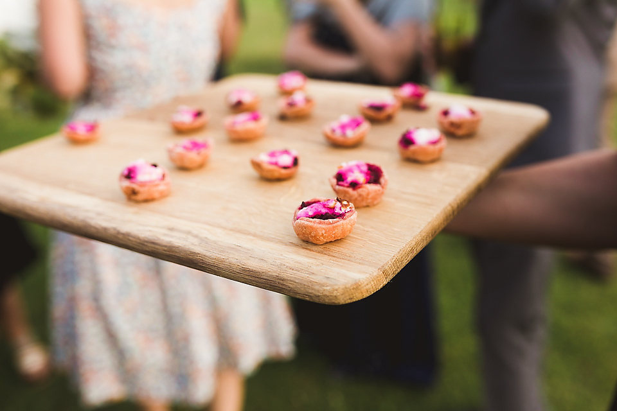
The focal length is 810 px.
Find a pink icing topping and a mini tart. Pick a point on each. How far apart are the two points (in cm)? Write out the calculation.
Pink icing topping: at (324, 209), depth: about 55.9 cm
Mini tart: at (324, 219), depth: about 55.5 cm
Difference in the image plane: about 0.7 cm
Depth difference = 55.9 - 55.5 = 0.4 cm
Distance = sqrt(difference in the image plane^2 + depth difference^2) = sqrt(0.7^2 + 0.4^2) = 0.8 cm
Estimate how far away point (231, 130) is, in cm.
69.9
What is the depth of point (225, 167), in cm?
66.1
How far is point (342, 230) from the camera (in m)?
0.56
